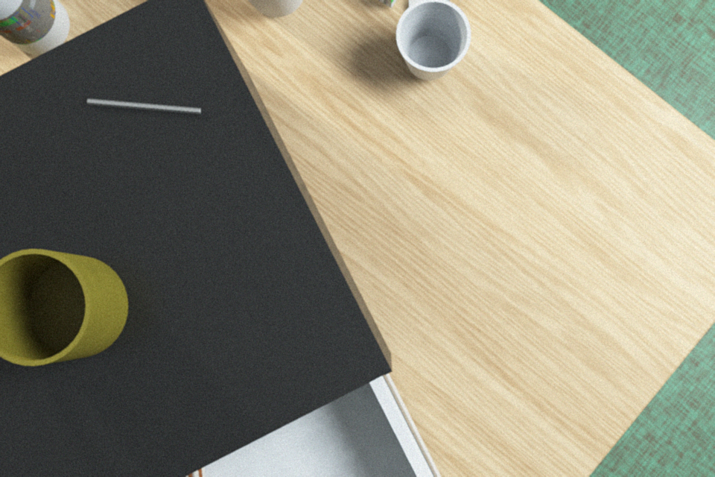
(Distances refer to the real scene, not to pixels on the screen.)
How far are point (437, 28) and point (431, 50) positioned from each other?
2.4 cm

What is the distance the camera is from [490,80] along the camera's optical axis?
36.86 inches

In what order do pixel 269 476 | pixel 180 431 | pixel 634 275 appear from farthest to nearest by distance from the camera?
pixel 634 275 → pixel 269 476 → pixel 180 431

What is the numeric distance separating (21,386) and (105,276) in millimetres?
107

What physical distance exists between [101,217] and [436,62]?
1.284 feet

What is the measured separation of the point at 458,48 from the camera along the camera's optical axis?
900 mm

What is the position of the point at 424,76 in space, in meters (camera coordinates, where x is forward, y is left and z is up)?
(0.908, -0.062, 0.152)

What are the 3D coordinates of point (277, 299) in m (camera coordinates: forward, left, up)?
(0.675, 0.056, -0.043)

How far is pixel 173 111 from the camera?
68.4 centimetres

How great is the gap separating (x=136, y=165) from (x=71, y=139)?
0.166ft

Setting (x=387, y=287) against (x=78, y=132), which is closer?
(x=78, y=132)

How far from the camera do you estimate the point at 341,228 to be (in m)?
0.931

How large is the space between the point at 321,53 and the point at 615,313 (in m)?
0.376

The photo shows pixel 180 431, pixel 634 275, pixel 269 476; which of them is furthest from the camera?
pixel 634 275

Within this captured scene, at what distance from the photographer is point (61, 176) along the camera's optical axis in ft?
2.249

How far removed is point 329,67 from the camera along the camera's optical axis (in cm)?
94.2

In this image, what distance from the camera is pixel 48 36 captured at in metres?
0.918

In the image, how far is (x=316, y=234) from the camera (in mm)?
677

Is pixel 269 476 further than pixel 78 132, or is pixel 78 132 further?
pixel 269 476

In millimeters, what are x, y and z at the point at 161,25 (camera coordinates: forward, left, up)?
(691, 140, 152)

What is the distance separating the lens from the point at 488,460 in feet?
2.991

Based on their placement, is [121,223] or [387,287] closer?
[121,223]
